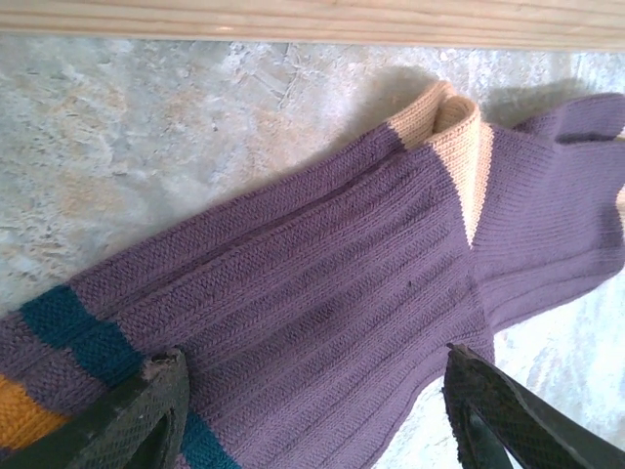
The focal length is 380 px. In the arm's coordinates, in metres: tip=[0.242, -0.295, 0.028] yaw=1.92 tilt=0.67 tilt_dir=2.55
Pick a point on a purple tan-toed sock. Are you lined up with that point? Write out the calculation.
Purple tan-toed sock: at (313, 297)
Spot straight below the gripper: (289, 349)
Gap right in the image ≈ 0.008 m
Gap up in the image ≈ 0.013 m
Image right, in the arm's axes = (cos(yaw), sin(yaw)) = (cos(1.92), sin(1.92)) = (-0.342, 0.940)
Image up, in the arm's axes = (-sin(yaw), cos(yaw)) = (-0.940, -0.342)
Move = gap right × image right + gap up × image up = 0.008 × (-0.342, 0.940) + 0.013 × (-0.940, -0.342) = (-0.015, 0.003) m
Target = tip + move = (0.242, -0.295) + (-0.015, 0.003) = (0.227, -0.292) m
Distance to move = √((-0.015)² + 0.003²) = 0.015 m
Lined up (within 0.02 m)? 0.015 < 0.02, so yes
